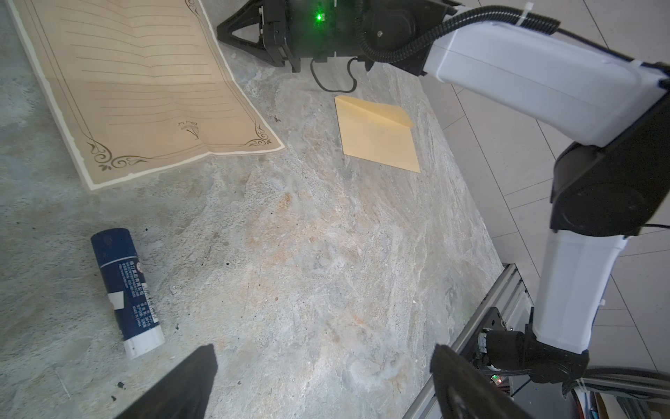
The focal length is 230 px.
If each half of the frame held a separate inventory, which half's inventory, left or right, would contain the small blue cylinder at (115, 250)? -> left
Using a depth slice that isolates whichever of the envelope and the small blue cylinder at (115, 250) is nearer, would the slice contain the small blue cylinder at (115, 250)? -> yes
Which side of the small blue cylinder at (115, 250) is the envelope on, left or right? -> right
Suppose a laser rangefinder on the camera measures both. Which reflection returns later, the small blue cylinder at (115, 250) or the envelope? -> the envelope
